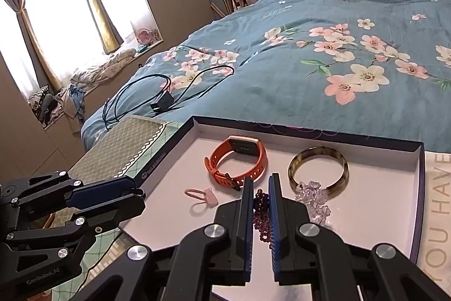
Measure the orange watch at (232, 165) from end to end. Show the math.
Real size ≈ 6.6 cm
Edge pixels: (215, 180), (261, 142)
Size in pixels = sqrt((261 - 215)^2 + (180 - 142)^2) = 60 px
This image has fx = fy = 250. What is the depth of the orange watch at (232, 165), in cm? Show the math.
Depth = focal length * real size / size in pixels = 250 * 6.6 / 60 = 27.5 cm
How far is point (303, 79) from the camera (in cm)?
50.4
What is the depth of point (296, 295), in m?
0.16
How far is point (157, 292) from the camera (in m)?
0.06
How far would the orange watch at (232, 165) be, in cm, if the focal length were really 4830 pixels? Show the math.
Depth = focal length * real size / size in pixels = 4830 * 6.6 / 60 = 531.3 cm
